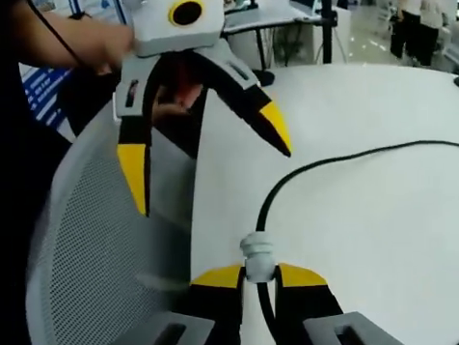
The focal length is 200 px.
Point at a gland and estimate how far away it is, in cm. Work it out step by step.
Pixel: (259, 252)
Edge pixels: (244, 260), (273, 254)
Span in the image = sqrt((273 - 244)^2 + (260 - 254)^2) = 30 px
Physical span ≈ 1.8 cm
Distance from the camera = focal length * physical span / span in the image = 200 * 1.8 / 30 = 12.0 cm
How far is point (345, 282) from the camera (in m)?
0.191
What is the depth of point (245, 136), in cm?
36.4
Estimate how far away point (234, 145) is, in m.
0.353
